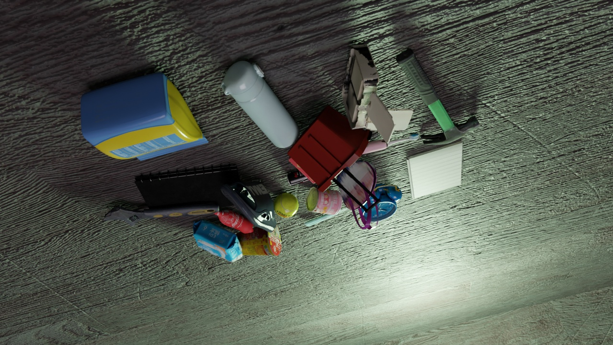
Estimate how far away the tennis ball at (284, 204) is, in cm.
114.8
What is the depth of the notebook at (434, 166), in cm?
119.3
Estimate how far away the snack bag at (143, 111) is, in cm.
82.8
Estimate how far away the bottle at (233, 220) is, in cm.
118.8
